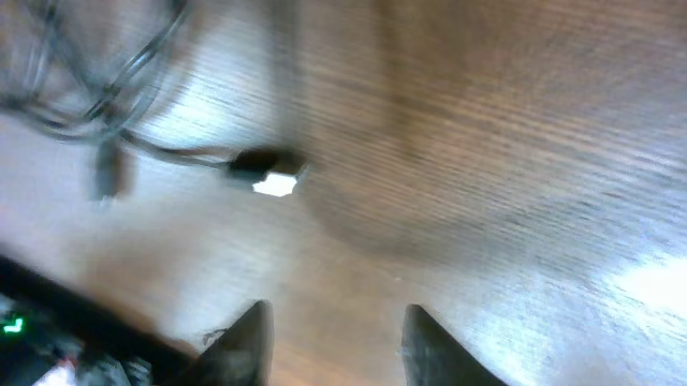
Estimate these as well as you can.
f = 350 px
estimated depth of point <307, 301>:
18.1 cm
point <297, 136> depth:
13.0 cm
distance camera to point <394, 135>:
11.4 cm
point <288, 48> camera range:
11.3 cm
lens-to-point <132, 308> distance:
27.8 cm
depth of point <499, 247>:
12.0 cm
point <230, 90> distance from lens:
13.1 cm
